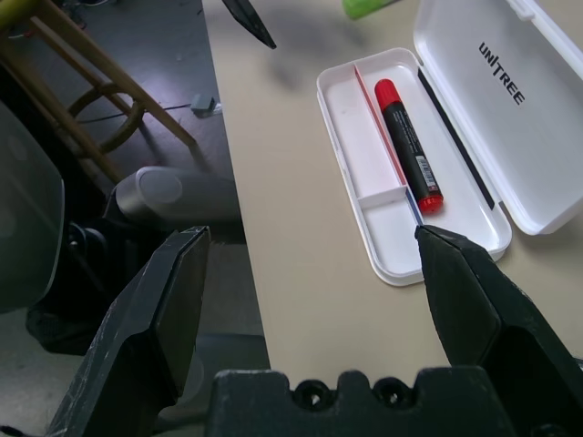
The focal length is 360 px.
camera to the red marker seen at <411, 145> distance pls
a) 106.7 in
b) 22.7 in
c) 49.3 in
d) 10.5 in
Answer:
d)
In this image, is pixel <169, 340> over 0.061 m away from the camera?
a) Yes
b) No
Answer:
a)
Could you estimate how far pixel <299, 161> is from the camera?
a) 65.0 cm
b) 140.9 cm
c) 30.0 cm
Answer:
c)
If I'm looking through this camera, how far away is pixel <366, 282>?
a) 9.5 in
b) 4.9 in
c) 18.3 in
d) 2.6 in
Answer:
a)
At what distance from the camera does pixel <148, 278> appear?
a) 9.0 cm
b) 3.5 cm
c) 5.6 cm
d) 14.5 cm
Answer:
a)
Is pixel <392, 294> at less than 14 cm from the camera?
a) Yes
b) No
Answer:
b)
